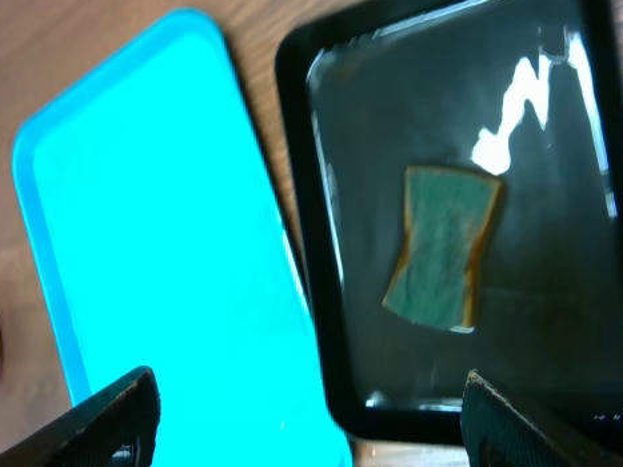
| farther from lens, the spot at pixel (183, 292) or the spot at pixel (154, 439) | The spot at pixel (183, 292). |
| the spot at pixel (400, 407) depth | 0.299 meters. |
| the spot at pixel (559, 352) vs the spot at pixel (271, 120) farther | The spot at pixel (271, 120). |
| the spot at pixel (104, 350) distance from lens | 0.439 meters. |
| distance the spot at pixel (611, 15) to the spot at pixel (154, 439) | 0.284 meters. |
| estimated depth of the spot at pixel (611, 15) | 0.227 meters. |
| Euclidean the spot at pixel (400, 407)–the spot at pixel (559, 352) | 0.108 meters. |
